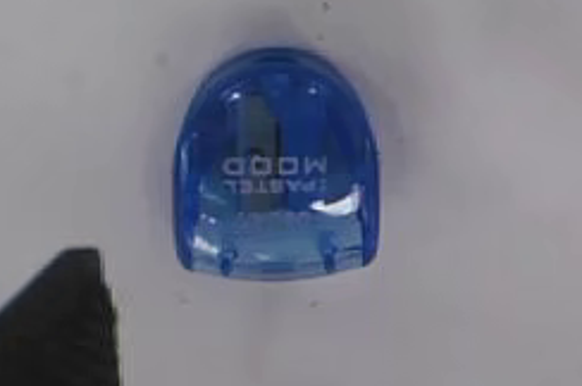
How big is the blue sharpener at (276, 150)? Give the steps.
Actual size ≈ 4.1 cm
Opposite edges: (276, 48), (276, 279)
Apparent size = 279 - 48 = 231 px
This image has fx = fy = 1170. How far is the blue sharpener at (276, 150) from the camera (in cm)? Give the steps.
Distance from the camera = focal length × actual size / apparent size = 1170 × 4.1 / 231 = 20.8 cm
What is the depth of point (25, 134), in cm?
21.6
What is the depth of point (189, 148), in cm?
20.2
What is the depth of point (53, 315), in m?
0.100
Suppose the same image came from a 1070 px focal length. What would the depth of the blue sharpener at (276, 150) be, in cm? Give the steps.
Distance from the camera = focal length × actual size / apparent size = 1070 × 4.1 / 231 = 19.0 cm
